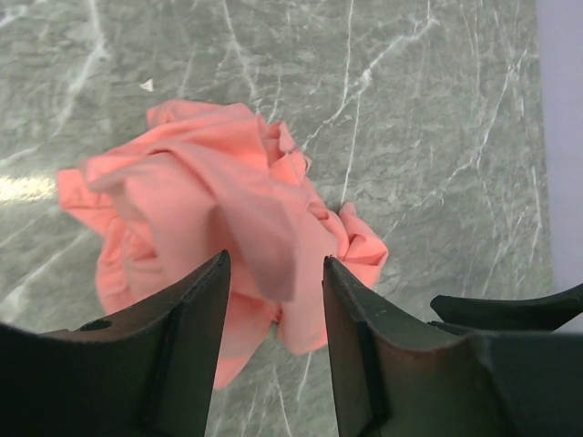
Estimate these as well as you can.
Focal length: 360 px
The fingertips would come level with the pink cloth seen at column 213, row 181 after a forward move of 5.6 cm.
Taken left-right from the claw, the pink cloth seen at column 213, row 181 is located 3.6 cm left.
